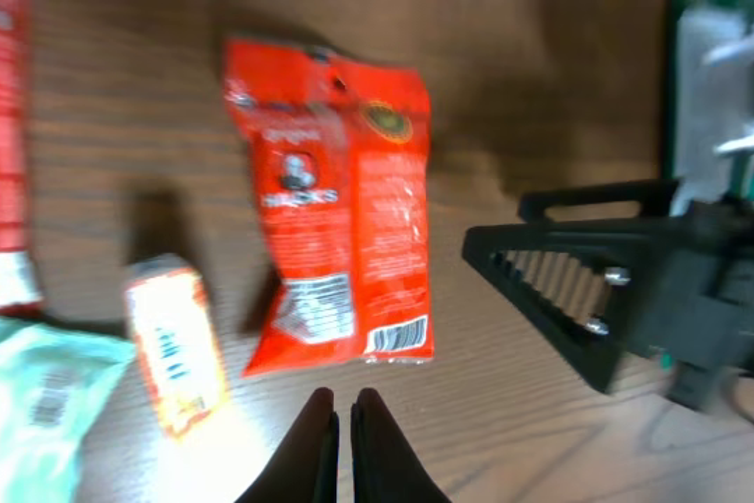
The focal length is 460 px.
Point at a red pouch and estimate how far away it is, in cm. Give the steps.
Pixel: (331, 112)
Edges: (323, 50), (345, 361)
Span in pixels = √((345 − 323)² + (361 − 50)²) = 312 px
Real span ≈ 15.1 cm
Depth = focal length × real span ÷ span in pixels = 460 × 15.1 ÷ 312 = 22.3 cm
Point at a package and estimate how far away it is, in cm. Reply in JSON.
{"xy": [6, 382], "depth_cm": 18.4}
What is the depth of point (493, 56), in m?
0.273
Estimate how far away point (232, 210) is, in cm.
23.1
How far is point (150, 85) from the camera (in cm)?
21.1
